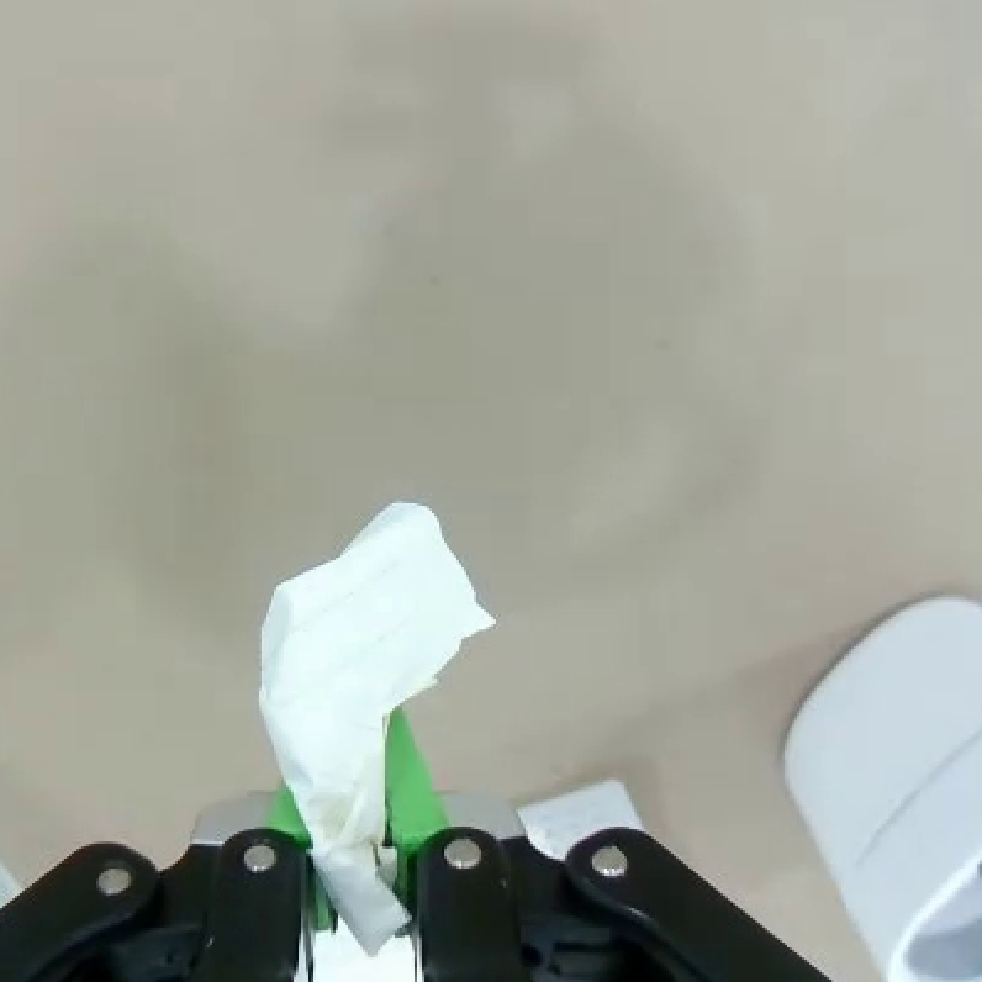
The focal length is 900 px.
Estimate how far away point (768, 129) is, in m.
0.286
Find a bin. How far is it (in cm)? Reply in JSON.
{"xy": [970, 800], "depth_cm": 25.5}
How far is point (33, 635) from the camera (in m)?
0.372
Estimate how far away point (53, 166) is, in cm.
30.0
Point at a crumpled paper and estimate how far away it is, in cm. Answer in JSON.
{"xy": [366, 662], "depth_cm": 11.7}
